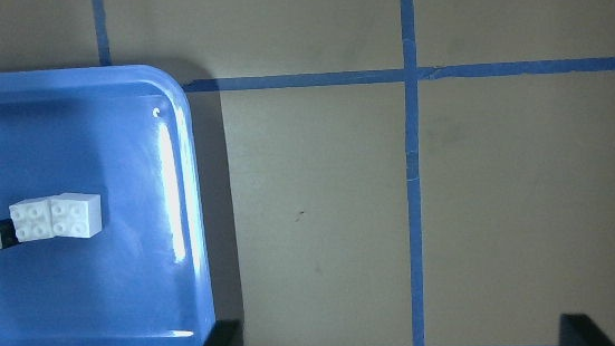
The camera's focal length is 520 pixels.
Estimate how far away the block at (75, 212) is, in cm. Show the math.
Real size ≈ 3.6 cm
Edges: (75, 193), (75, 237)
Apparent size = 237 − 193 = 44 px
Distance = focal length × real size ÷ apparent size = 520 × 3.6 ÷ 44 = 42.5 cm
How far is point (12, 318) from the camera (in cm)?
47.6
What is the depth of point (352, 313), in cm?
45.1
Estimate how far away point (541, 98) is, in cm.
40.3
